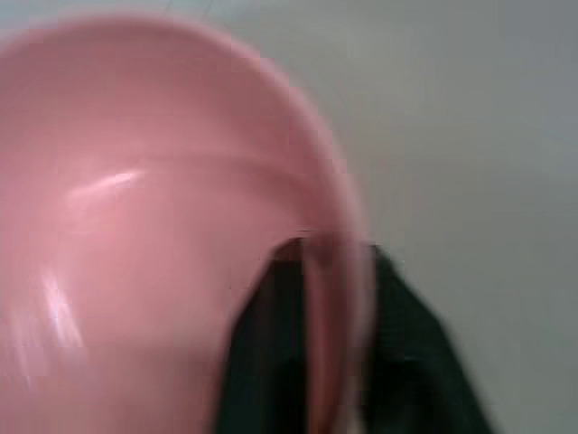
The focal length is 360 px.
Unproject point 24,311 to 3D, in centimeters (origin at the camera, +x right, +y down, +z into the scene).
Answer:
(-9.0, 3.2, 11.9)

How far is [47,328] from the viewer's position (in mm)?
120

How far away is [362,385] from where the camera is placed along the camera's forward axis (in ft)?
0.22

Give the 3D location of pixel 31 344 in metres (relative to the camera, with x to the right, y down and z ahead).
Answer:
(-0.086, 0.042, 0.117)

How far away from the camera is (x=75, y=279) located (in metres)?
0.12

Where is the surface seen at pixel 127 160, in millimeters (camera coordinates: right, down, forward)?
(-56, -20, 123)

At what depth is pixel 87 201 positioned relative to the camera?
4.94 inches

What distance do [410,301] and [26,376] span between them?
12.2 cm

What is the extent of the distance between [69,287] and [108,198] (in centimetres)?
3.4

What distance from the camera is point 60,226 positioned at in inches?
4.91

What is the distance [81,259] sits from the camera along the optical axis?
0.407ft

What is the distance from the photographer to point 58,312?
121 mm

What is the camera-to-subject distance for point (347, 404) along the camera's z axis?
0.225 ft

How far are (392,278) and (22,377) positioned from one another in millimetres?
120

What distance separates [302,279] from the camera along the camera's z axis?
7.0 cm
